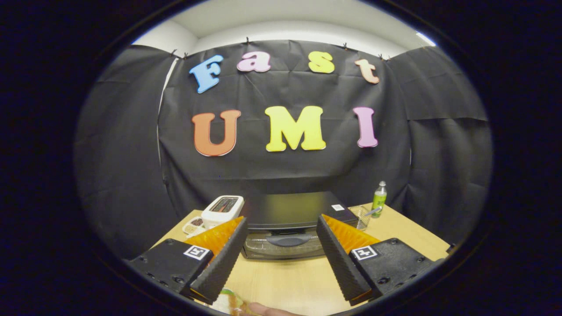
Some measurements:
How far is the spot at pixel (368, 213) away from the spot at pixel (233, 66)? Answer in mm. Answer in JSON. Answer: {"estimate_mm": 1288}
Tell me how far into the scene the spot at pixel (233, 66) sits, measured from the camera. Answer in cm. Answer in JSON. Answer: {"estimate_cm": 75.7}
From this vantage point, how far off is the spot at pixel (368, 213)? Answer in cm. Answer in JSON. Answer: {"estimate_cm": 47.6}
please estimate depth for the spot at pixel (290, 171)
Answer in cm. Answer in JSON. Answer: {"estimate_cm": 82.1}
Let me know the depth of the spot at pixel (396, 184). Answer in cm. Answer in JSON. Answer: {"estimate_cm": 83.1}
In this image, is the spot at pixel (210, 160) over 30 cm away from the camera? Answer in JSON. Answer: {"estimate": true}
